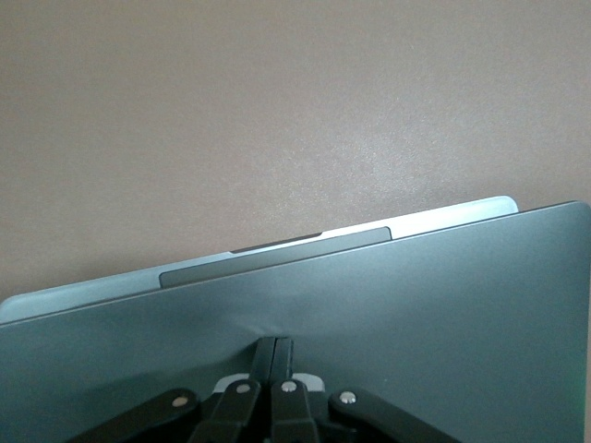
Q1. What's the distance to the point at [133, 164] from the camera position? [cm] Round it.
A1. It's 20 cm away.

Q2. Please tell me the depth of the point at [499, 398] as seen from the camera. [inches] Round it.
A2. 7 in or so.

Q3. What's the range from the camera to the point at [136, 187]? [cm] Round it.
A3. Its depth is about 20 cm.

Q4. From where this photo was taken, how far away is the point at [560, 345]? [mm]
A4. The point at [560, 345] sits about 175 mm away.

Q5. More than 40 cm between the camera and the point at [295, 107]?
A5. no

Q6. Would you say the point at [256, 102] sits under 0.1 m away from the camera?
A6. no

